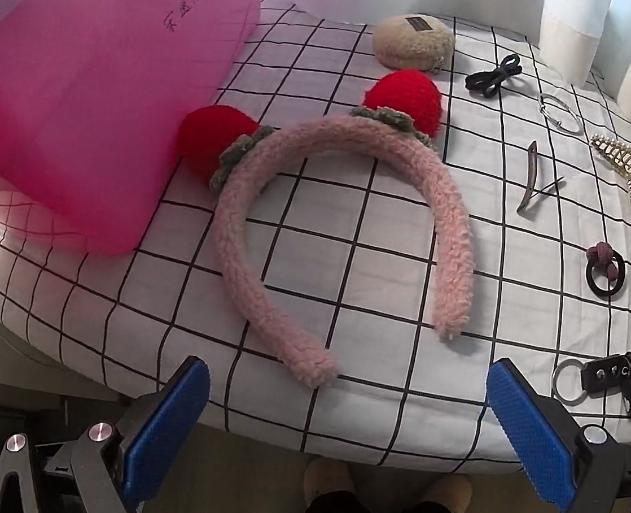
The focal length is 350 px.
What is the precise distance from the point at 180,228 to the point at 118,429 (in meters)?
0.170

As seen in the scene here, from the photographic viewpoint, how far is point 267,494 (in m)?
0.780

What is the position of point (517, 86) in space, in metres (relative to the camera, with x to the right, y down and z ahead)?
(0.192, -0.169, 0.267)

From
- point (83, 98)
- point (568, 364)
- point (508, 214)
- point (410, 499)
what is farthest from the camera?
point (410, 499)

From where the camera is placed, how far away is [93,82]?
0.126 m

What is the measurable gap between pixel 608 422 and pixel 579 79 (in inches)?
13.45

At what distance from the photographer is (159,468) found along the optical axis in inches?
2.81

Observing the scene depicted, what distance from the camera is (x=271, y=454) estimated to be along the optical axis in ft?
2.715

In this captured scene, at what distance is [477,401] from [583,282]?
118 millimetres

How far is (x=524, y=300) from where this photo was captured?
18.9 cm

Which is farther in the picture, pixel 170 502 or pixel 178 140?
pixel 170 502

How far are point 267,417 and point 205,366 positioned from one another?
8.6 centimetres

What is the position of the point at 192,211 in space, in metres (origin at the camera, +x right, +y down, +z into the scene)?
(-0.085, -0.031, 0.227)

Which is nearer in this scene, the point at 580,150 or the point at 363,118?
the point at 363,118

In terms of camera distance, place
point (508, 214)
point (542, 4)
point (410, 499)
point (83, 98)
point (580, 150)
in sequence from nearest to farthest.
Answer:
point (83, 98) < point (508, 214) < point (580, 150) < point (542, 4) < point (410, 499)

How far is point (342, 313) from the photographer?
7.68 inches

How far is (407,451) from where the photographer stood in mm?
167

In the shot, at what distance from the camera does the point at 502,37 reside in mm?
302

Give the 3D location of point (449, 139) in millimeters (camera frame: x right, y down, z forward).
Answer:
(100, -90, 240)

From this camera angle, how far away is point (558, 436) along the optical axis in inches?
2.33

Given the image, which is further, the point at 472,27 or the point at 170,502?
the point at 170,502

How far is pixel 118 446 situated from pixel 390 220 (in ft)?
0.628

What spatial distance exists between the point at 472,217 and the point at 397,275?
68 mm
